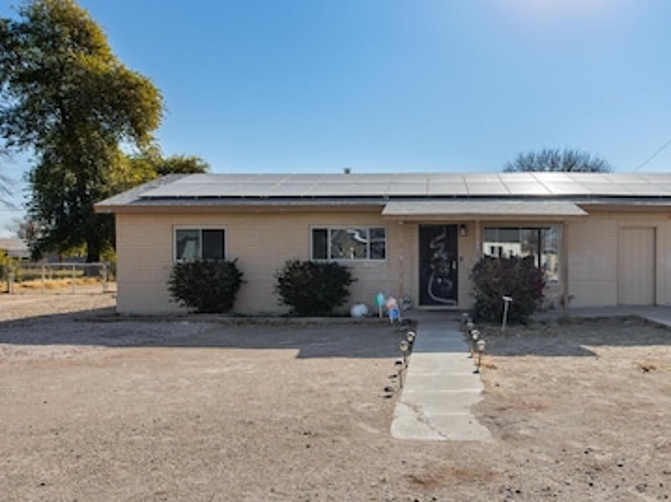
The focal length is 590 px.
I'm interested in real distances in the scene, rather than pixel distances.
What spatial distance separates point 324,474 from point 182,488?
2.97ft

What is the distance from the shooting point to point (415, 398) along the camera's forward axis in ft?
20.1

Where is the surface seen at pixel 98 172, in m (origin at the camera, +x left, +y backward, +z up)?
(11.58, -32.45, 3.89)

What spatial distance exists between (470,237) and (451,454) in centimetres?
978

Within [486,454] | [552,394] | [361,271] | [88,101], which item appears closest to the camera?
[486,454]

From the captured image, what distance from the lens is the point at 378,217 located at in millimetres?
14101

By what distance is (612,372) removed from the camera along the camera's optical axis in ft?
23.7

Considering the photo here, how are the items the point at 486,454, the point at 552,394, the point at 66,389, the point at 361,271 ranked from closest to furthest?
1. the point at 486,454
2. the point at 552,394
3. the point at 66,389
4. the point at 361,271

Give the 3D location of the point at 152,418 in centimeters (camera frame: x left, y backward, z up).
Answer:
(165, -587, -157)

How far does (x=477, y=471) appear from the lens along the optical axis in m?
4.02

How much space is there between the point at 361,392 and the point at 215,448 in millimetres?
2101

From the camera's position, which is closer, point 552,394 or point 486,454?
point 486,454

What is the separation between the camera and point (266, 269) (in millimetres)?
14583

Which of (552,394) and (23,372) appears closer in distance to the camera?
(552,394)

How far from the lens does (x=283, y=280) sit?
13.9m

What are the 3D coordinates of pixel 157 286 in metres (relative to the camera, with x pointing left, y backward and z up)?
(4.11, -15.11, -0.87)

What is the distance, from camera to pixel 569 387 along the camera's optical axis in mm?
6452

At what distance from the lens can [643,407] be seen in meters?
5.44

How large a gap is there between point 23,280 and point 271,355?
24282mm

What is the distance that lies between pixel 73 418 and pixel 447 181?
12.4 metres

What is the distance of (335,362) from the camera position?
27.9ft

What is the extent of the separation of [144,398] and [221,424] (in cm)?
158

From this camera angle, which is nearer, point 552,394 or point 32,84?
point 552,394
